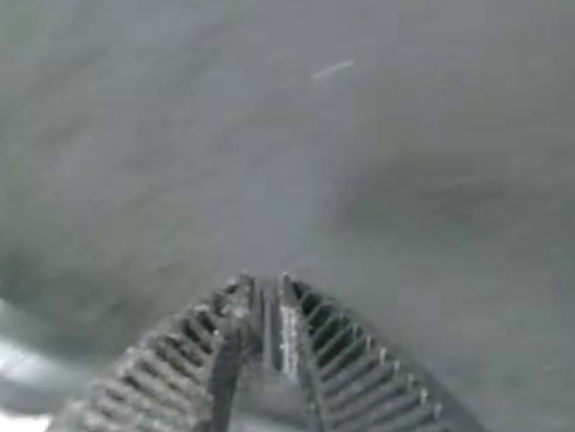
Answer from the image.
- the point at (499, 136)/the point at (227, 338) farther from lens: the point at (499, 136)
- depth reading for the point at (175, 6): 13.5 cm
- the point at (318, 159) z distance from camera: 14.4 cm
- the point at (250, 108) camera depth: 14.1 cm
